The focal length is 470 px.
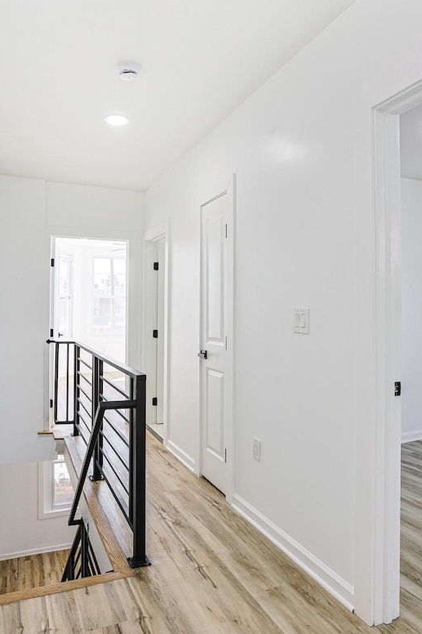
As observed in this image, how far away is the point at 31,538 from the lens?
5431 mm

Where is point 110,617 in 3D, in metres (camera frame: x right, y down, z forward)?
(-0.40, 1.18, 1.82)

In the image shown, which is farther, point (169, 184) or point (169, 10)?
point (169, 184)

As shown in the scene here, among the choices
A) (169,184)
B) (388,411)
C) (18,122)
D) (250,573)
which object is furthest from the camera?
(169,184)

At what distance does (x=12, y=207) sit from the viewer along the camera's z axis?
4541 mm

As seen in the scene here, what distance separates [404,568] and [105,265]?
753 centimetres

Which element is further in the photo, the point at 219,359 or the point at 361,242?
the point at 219,359

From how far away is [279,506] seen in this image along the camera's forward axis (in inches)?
97.5

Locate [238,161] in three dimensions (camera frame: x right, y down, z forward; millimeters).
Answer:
(173, -983, 2976)

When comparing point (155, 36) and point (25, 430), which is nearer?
point (155, 36)

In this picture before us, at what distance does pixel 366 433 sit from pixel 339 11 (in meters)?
1.79

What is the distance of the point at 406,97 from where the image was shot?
5.77 feet

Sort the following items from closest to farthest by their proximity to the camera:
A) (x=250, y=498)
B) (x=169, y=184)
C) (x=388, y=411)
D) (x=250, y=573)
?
1. (x=388, y=411)
2. (x=250, y=573)
3. (x=250, y=498)
4. (x=169, y=184)

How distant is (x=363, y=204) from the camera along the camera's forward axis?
192 cm

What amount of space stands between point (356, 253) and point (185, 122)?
6.14ft

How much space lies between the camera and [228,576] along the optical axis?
85.3 inches

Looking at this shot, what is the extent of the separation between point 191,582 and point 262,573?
337mm

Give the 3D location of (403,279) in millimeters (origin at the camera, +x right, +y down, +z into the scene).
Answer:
(1859, -358, 4614)

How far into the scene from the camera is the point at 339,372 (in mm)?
2070

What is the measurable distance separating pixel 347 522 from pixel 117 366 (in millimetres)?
1384

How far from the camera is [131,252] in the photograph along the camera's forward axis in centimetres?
507

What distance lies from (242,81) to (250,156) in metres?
0.41

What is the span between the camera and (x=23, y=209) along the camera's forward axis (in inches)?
180
